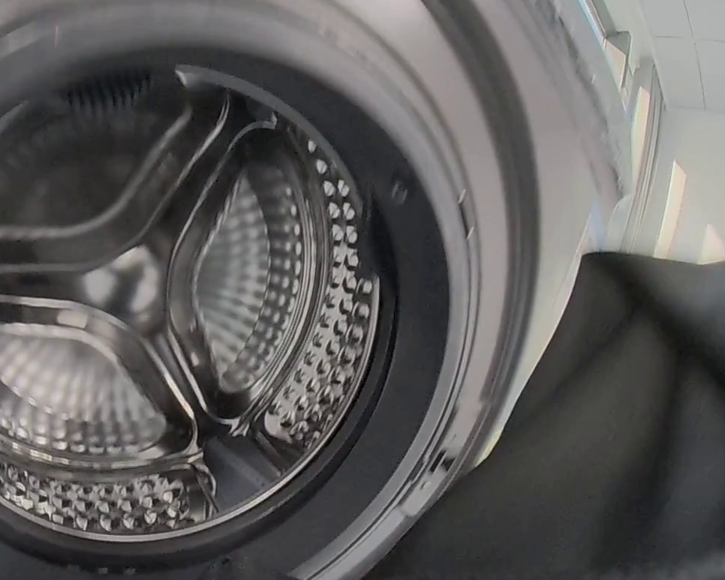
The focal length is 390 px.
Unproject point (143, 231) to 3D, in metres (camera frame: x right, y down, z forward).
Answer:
(-0.217, -0.068, 0.359)

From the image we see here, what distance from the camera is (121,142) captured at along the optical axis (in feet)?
1.143

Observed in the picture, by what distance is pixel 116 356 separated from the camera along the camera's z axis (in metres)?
0.367

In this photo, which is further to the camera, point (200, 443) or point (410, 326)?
point (200, 443)

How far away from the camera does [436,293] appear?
9.35 inches

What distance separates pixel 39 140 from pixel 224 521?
0.402 meters

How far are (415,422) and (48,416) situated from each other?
394 mm

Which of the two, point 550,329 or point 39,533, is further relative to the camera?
point 550,329

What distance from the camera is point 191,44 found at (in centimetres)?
11.9

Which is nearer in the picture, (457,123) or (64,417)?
(457,123)

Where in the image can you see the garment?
(602, 578)

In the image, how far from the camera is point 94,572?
0.526 feet

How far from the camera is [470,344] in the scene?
0.270 meters

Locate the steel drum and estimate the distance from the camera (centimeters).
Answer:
(121,338), 36.8 centimeters

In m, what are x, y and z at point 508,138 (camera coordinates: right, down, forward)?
(0.090, -0.091, 0.237)

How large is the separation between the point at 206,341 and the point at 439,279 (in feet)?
1.062

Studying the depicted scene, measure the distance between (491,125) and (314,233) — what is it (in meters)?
0.302

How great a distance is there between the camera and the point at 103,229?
33.4cm

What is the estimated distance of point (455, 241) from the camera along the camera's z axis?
0.723 ft
